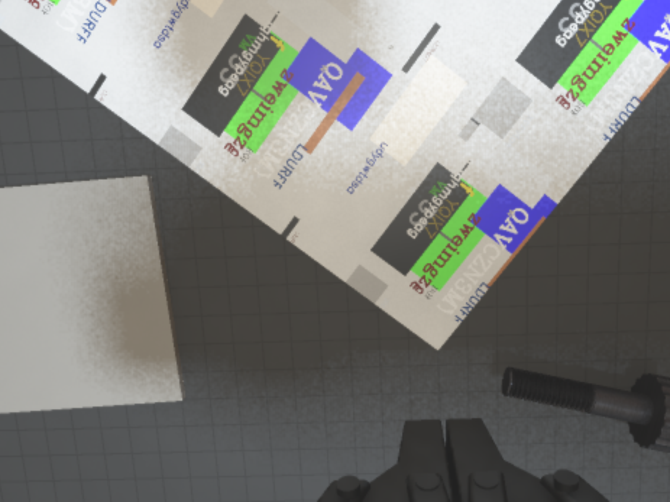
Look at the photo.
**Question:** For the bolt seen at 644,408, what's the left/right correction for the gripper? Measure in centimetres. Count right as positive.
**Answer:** 6.8

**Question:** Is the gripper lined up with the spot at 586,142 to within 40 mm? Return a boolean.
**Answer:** false

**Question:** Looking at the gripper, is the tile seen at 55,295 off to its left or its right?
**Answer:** left

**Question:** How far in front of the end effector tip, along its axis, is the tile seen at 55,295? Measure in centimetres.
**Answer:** 5.7

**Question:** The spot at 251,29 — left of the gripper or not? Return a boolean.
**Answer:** true

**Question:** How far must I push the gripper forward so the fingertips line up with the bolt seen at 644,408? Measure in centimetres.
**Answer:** 3.9

